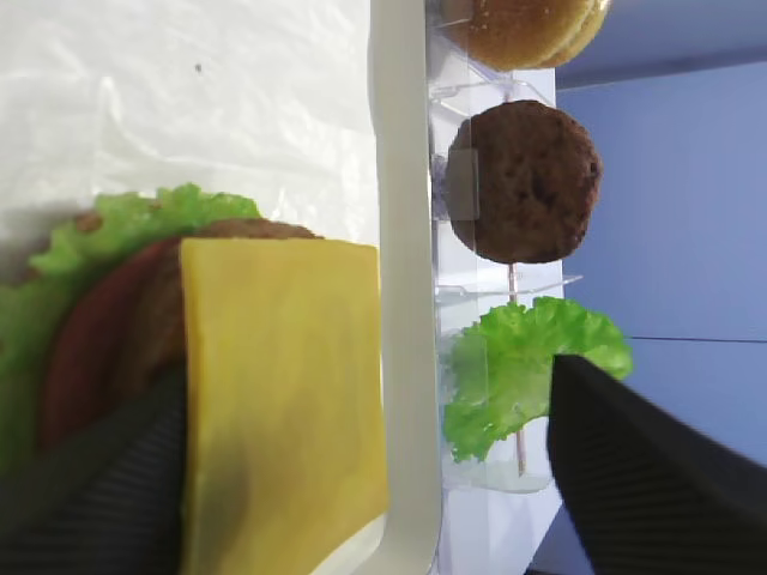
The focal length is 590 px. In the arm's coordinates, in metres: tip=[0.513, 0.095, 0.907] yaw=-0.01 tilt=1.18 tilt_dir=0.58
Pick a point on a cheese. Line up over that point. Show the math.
Cheese: pixel (282, 397)
Spot straight below the gripper: (273, 393)
Offset right in the picture ~ 0.004 m
Offset up in the picture ~ -0.001 m
Picture right, in the arm's axes = (cos(yaw), sin(yaw)) = (cos(-0.01), sin(-0.01)) = (1.000, -0.010)
Picture up, in the arm's axes = (-sin(yaw), cos(yaw)) = (0.010, 1.000)
Move = offset right * picture right + offset up * picture up = 0.004 * (1.000, -0.010) + (-0.001) * (0.010, 1.000) = (0.004, -0.001) m
Target = tip + move = (0.513, 0.095) + (0.004, -0.001) = (0.517, 0.094) m
Distance to move = sqrt(0.004**2 + (-0.001)**2) = 0.004 m
Lined up to begin with (within 0.02 m)? 0.004 < 0.02, so yes
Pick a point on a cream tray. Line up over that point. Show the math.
Cream tray: pixel (402, 240)
Spot straight below the gripper: (273, 393)
Offset right in the picture ~ 0.139 m
Offset up in the picture ~ 0.063 m
Picture right, in the arm's axes = (cos(yaw), sin(yaw)) = (cos(-0.01), sin(-0.01)) = (1.000, -0.010)
Picture up, in the arm's axes = (-sin(yaw), cos(yaw)) = (0.010, 1.000)
Move = offset right * picture right + offset up * picture up = 0.139 * (1.000, -0.010) + 0.063 * (0.010, 1.000) = (0.140, 0.062) m
Target = tip + move = (0.513, 0.095) + (0.140, 0.062) = (0.653, 0.157) m
Distance to move = sqrt(0.140**2 + 0.062**2) = 0.153 m
Lined up to begin with (within 0.02 m)? 0.153 >= 0.02, so no
